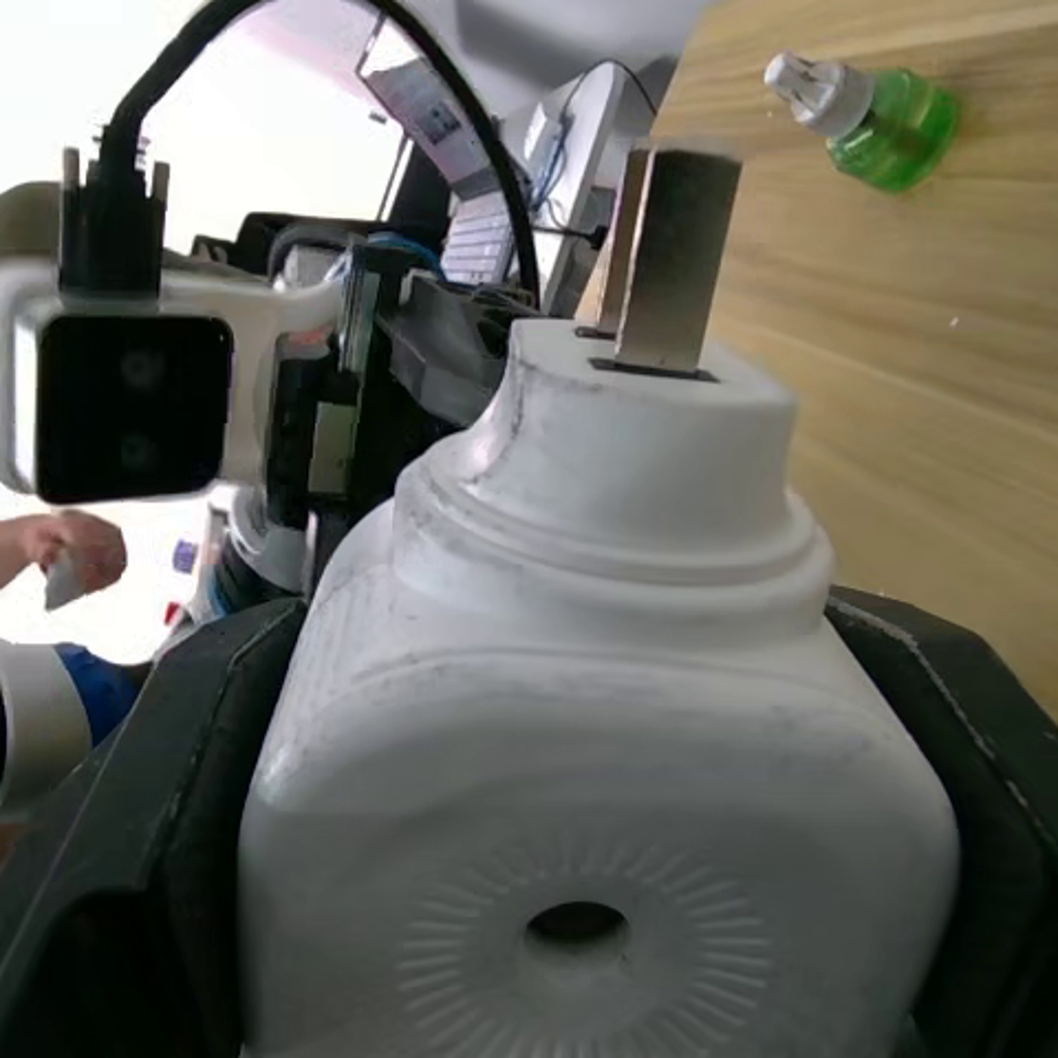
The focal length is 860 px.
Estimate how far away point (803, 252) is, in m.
0.409
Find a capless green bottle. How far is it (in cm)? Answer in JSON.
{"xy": [887, 122], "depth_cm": 34.2}
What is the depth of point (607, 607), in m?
0.063
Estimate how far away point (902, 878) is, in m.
0.064
